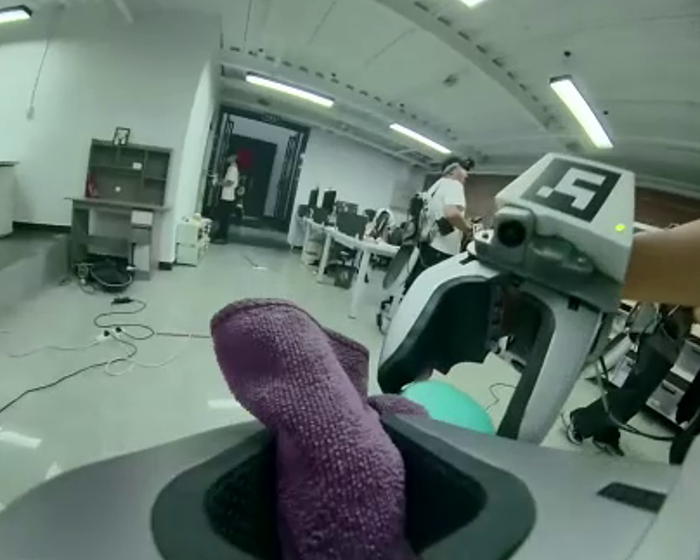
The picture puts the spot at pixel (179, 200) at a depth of 2.56 m.
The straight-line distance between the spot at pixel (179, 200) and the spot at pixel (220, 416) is 2.52 m.
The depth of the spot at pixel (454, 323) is 0.17 m.
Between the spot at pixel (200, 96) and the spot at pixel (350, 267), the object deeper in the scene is the spot at pixel (350, 267).
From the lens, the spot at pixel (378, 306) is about 3.32 m away.
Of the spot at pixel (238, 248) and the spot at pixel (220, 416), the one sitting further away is the spot at pixel (238, 248).
